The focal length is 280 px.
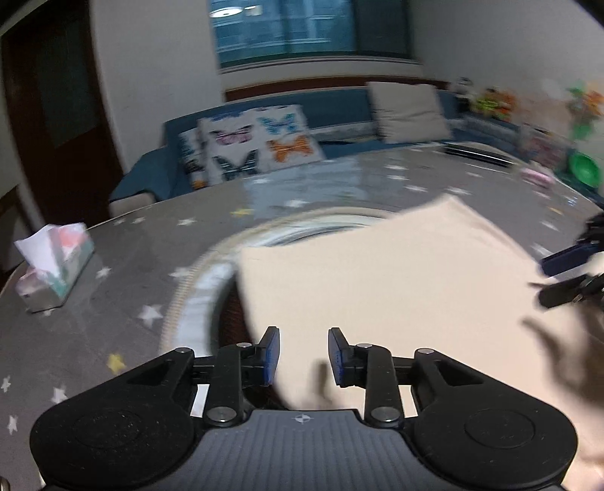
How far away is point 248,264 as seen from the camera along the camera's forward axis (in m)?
0.26

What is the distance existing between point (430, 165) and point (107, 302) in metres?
0.55

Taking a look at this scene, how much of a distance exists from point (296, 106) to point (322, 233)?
1.46 metres

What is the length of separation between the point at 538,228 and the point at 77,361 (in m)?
0.56

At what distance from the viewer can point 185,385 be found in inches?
3.07

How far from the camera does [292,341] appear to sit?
0.20m

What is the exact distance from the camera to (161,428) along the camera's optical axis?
0.05 m

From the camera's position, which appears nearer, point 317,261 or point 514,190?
point 317,261

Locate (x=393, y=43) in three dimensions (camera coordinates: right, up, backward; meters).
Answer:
(0.918, 2.311, -2.130)

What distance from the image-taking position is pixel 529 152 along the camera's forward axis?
1309 millimetres

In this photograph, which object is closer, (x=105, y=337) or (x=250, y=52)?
(x=105, y=337)

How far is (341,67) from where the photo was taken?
2.01 metres

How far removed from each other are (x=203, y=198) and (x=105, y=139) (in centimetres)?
169.5

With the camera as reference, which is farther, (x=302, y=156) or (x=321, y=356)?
(x=302, y=156)

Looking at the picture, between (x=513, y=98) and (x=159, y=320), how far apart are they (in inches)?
98.51

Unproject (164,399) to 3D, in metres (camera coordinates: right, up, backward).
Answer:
(-0.036, -0.035, -0.060)

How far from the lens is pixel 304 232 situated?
1.039 feet

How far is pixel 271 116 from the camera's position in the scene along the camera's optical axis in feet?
4.51

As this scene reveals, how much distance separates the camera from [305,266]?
262mm

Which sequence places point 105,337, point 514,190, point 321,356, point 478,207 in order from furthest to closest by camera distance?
1. point 514,190
2. point 478,207
3. point 105,337
4. point 321,356

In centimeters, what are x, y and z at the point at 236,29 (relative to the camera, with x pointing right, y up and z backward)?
(-59.7, 203.8, -173.0)

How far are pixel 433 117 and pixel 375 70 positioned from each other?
0.90 meters

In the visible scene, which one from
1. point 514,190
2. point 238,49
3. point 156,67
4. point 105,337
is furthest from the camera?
point 238,49
